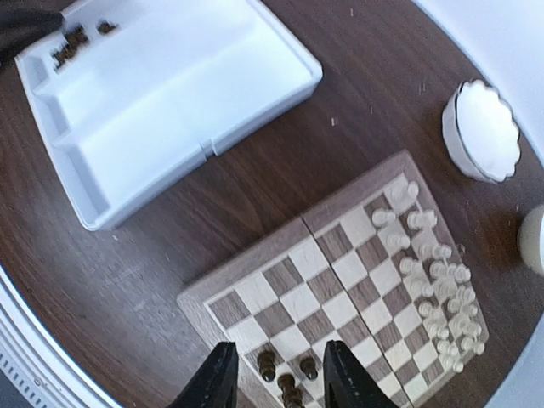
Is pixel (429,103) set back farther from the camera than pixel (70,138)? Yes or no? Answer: yes
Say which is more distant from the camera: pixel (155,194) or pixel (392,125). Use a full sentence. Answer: Comparing how far pixel (155,194) and pixel (392,125) are from the camera, the farther is pixel (392,125).
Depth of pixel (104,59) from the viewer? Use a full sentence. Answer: From the viewpoint of this photo, pixel (104,59) is 27.4 centimeters away.
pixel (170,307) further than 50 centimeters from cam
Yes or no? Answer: no
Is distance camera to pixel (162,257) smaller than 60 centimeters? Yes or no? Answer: yes
